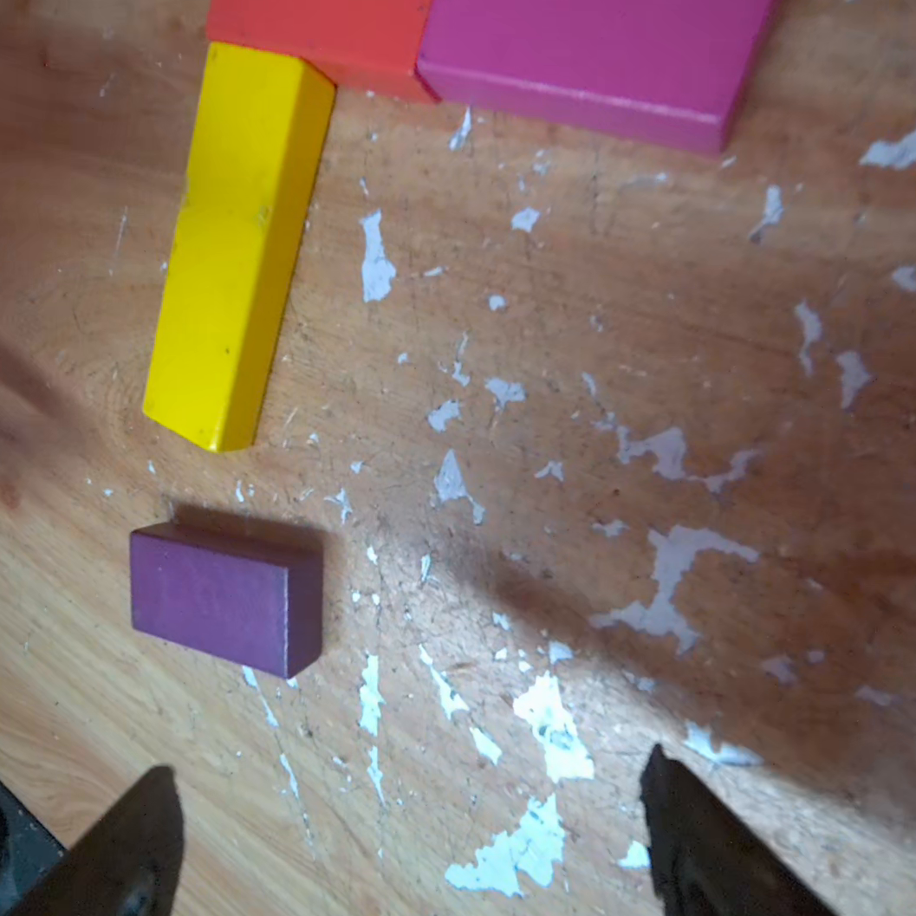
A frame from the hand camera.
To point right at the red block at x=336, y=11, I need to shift 18 mm to the left and 113 mm up.
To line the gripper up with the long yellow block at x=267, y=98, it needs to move 37 mm to the left.
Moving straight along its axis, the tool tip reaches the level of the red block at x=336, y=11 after 92 mm.
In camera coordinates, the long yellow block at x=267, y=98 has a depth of 140 mm.
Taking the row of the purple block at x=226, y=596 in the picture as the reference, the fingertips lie below it.
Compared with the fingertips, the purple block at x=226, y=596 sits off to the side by 52 mm to the left.
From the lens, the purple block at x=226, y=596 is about 158 mm away.
